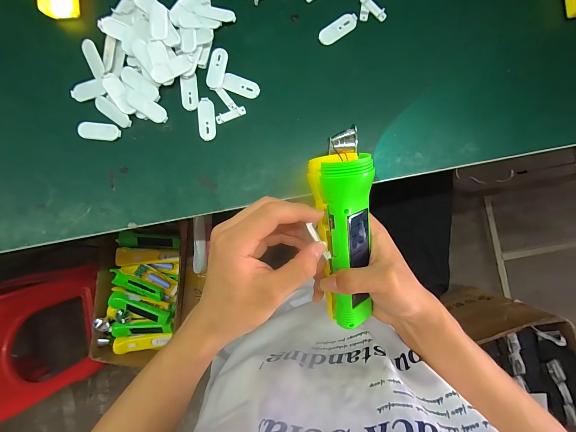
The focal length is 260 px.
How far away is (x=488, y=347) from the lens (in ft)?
2.250

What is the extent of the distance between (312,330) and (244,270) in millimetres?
187

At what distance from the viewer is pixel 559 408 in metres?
0.690

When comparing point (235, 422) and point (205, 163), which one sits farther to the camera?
point (205, 163)

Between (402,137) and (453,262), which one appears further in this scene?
(453,262)

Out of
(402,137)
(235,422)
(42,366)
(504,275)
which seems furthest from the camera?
(42,366)

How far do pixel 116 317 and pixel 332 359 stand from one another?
738 mm

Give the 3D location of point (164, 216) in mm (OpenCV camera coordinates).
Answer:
(-149, 1, 317)

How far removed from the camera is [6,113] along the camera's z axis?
1.082 ft

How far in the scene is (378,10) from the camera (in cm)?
31.2

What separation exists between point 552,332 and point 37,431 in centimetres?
199.0

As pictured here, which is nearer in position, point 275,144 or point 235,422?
point 235,422

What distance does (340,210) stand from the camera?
21.3 cm

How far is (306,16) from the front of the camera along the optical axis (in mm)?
318

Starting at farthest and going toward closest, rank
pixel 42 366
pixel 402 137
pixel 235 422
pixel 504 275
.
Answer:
pixel 42 366 → pixel 504 275 → pixel 402 137 → pixel 235 422

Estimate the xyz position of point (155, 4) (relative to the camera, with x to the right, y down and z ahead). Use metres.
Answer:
(-0.159, -0.254, 0.315)

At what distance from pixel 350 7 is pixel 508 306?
3.006 ft

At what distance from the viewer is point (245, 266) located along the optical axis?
0.629ft

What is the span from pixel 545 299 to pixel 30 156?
5.175ft

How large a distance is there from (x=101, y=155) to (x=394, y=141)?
35.3 centimetres

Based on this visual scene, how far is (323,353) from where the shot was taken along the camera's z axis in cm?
28.2

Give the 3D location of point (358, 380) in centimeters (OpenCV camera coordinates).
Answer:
(6.4, 14.8, 23.6)

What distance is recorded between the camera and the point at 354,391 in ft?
0.740
